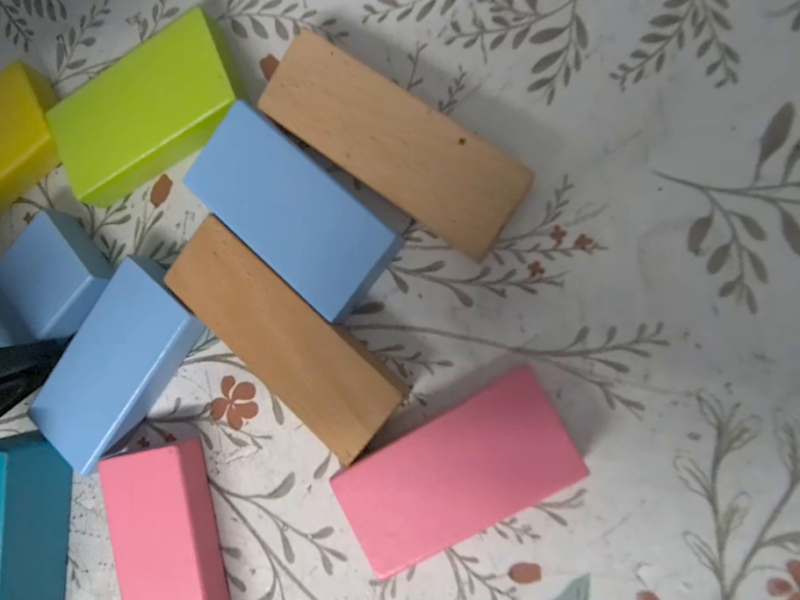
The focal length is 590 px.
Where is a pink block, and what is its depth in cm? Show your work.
Location: (468, 471)
Endpoints: (351, 525), (559, 419)
Size in pixels = √((559 − 351)² + (525 − 419)²) = 233 px
Real size ≈ 6.0 cm
Depth = focal length × real size / size in pixels = 590 × 6.0 / 233 = 15.2 cm
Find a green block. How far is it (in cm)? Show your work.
Location: (140, 119)
Endpoints: (65, 172), (228, 55)
Size in pixels = √((228 − 65)² + (172 − 55)²) = 201 px
Real size ≈ 6.2 cm
Depth = focal length × real size / size in pixels = 590 × 6.2 / 201 = 18.2 cm
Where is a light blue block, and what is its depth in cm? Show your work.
Location: (134, 339)
Endpoints: (56, 449), (167, 290)
Size in pixels = √((167 − 56)² + (449 − 290)²) = 194 px
Real size ≈ 6.0 cm
Depth = focal length × real size / size in pixels = 590 × 6.0 / 194 = 18.2 cm
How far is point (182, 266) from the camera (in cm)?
17.6
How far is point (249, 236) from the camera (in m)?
0.17
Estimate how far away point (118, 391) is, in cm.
18.1
